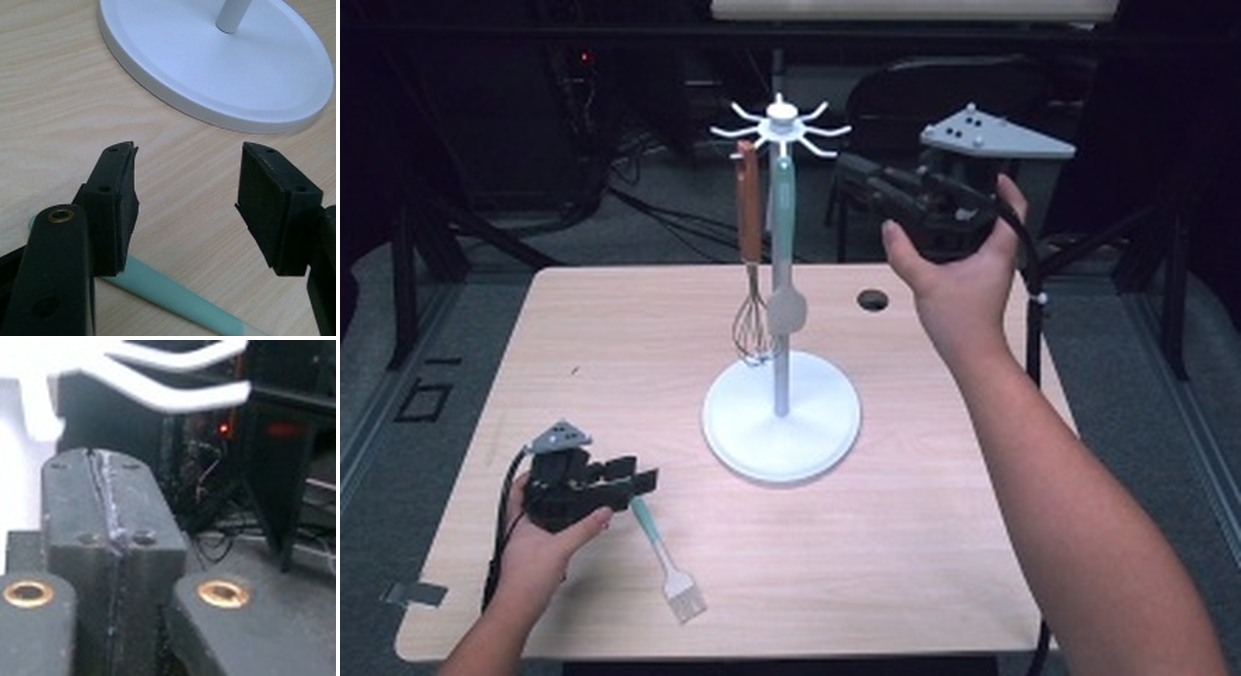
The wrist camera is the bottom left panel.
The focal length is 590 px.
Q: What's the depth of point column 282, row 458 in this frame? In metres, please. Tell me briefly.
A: Around 1.94 meters.
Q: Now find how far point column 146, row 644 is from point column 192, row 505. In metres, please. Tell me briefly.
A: Around 2.00 meters.
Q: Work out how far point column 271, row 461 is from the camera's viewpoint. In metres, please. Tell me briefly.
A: Estimated at 2.02 meters.
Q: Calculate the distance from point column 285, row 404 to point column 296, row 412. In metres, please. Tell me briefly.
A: About 0.02 meters, straight-line.
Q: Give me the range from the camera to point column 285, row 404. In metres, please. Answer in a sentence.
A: Point column 285, row 404 sits about 1.11 meters away.
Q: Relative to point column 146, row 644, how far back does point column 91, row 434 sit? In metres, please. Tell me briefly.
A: 1.71 meters more distance.
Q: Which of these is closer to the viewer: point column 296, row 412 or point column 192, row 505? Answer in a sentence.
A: The nearer one is point column 296, row 412.
